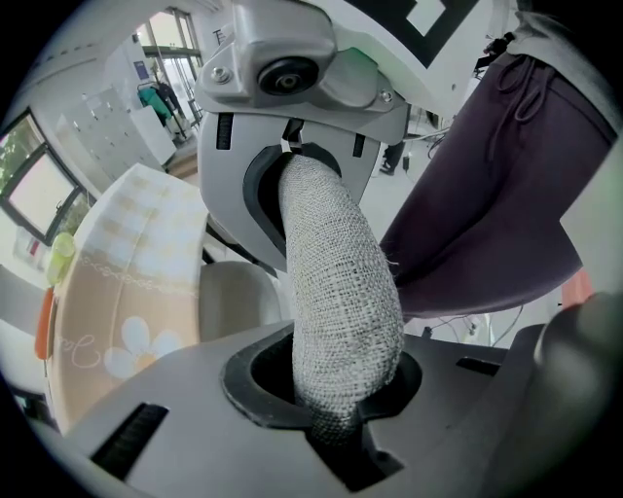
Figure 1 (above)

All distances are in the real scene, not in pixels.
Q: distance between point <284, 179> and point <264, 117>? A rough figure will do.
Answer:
4 centimeters
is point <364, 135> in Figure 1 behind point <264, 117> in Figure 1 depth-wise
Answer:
yes
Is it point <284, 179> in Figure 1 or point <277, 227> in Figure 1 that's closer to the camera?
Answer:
point <284, 179> in Figure 1
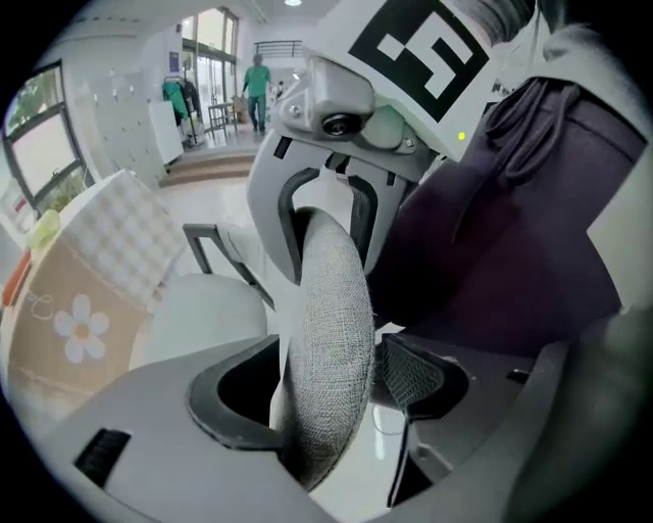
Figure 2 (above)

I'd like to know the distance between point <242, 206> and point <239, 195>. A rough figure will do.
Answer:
25 centimeters
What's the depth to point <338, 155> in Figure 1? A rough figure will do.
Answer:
9 centimeters
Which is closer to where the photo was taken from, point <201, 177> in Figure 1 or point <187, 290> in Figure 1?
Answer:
point <201, 177> in Figure 1
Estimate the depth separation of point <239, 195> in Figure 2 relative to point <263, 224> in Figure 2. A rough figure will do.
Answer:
141 centimeters
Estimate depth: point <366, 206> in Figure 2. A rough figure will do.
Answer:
12 centimeters
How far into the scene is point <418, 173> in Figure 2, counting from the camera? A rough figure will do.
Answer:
10 centimeters
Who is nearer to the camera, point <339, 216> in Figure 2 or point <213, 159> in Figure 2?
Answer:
point <339, 216> in Figure 2
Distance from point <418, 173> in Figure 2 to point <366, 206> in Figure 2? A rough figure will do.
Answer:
5 centimeters
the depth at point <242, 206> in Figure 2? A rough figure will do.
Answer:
140 centimeters
